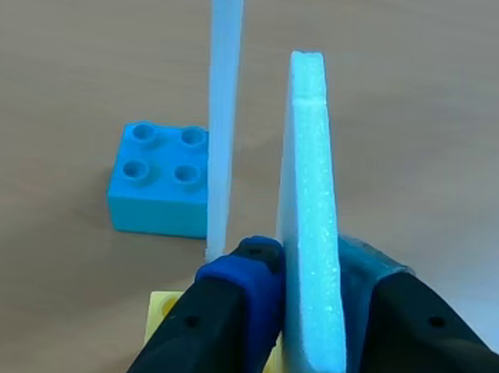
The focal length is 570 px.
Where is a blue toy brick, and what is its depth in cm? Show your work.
Position in the image: (157, 186)
Opposite edges: (155, 234), (164, 125)
Size in pixels = sqrt((164 - 155)^2 + (234 - 125)^2) = 109 px
True size: about 3.3 cm
Distance = focal length * true size / size in pixels = 570 * 3.3 / 109 = 17.3 cm
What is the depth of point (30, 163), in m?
0.188
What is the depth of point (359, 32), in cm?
24.5
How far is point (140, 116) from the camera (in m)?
0.205
